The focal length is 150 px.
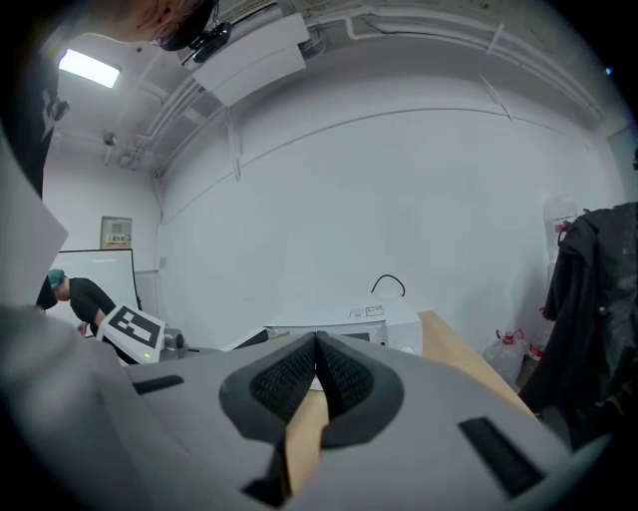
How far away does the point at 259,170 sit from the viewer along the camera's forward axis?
1.016 m

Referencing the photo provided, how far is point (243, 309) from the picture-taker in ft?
3.558

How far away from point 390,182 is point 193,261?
179.0cm

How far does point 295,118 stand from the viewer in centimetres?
93.5

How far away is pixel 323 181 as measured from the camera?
0.901m

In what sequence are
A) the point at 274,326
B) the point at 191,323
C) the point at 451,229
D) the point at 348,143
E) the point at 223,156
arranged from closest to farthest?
the point at 274,326, the point at 451,229, the point at 348,143, the point at 223,156, the point at 191,323

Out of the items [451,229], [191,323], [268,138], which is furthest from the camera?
[191,323]

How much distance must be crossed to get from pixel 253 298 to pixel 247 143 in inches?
51.00

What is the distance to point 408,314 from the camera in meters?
0.318

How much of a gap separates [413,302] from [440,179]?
773 mm

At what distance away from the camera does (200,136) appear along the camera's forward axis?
4.012ft

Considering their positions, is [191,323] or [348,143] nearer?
[348,143]

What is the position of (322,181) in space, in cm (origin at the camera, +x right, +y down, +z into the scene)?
(1.9, -47.1, 90.2)

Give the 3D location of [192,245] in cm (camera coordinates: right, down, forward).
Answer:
(-125.3, -10.0, 123.3)

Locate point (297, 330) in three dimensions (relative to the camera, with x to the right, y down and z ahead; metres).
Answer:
(-0.060, 0.207, 0.385)

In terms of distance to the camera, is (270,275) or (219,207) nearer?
(270,275)

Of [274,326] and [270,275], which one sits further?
[270,275]

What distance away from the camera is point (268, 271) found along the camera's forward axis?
101.2cm

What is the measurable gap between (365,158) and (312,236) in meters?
0.600

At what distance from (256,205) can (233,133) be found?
83.3cm

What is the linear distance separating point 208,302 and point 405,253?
164.9 centimetres

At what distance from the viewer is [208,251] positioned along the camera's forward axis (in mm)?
1168

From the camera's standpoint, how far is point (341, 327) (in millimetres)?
352
